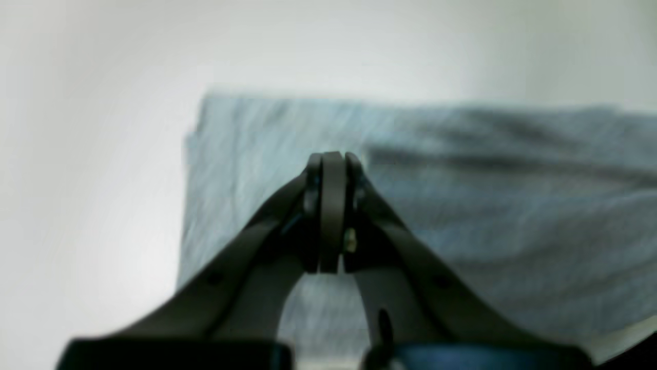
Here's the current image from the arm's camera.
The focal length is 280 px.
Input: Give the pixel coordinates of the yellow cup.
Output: The camera can't see the yellow cup from here.
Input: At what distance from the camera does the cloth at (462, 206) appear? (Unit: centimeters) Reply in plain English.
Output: In this image, the depth of the cloth at (462, 206) is roughly 18.7 centimeters.
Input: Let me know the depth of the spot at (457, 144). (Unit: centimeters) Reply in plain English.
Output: From the viewpoint of this photo, the spot at (457, 144) is 18.9 centimeters away.
